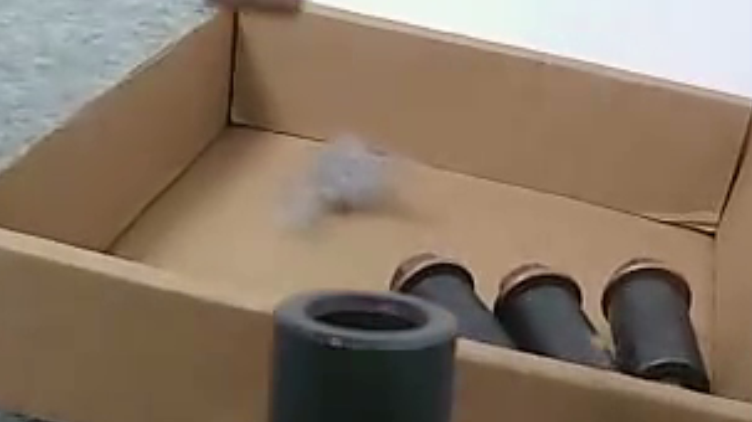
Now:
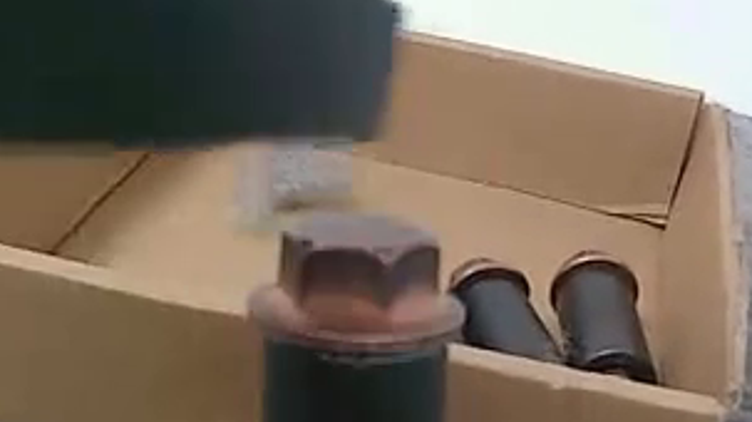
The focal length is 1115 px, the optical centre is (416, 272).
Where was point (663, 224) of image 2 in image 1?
[715, 232]
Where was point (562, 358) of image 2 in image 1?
[615, 366]
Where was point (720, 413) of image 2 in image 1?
out of view
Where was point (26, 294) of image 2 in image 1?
[86, 294]
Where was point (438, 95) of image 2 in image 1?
[487, 100]
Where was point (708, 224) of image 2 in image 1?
out of view
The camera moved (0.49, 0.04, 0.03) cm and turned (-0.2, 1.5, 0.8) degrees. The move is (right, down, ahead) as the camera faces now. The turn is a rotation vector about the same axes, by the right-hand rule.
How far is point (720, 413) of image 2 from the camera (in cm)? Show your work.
In image 1: out of view, so can't triangulate
Depth ~ 18.8 cm
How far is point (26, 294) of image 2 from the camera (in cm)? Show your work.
In image 1: (86, 294)
Lens distortion: small
Without the rotation = (86, 294) rotated by (0.2, -1.5, -0.8) degrees = (54, 295)
Parallax in x = 54 - 26 = 28 px
Pixels from centre = 54 - 416 = -362 px
Depth = (focal length * move right - pixels from centre * move ahead) / parallax = (1115 * 0.49 - (-362) * 0.03) / 28 = (546.35 - (-10.86)) / 28 = 557.21 / 28 = 19.9 cm
